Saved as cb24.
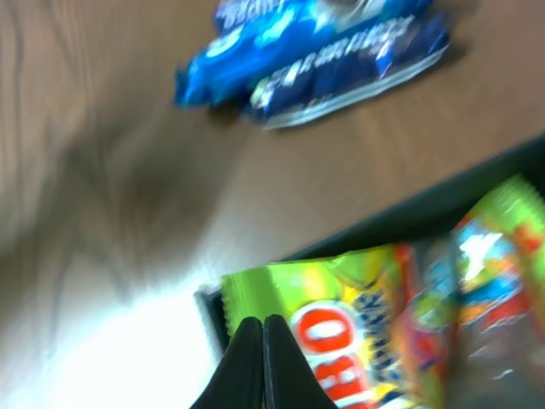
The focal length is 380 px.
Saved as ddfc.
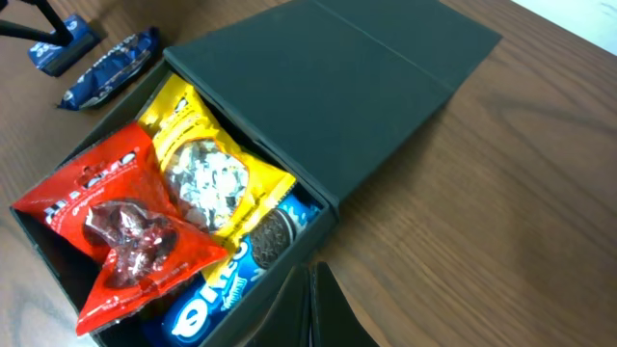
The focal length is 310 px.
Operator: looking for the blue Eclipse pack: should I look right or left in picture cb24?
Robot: right
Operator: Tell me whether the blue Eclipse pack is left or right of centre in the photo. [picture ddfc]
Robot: left
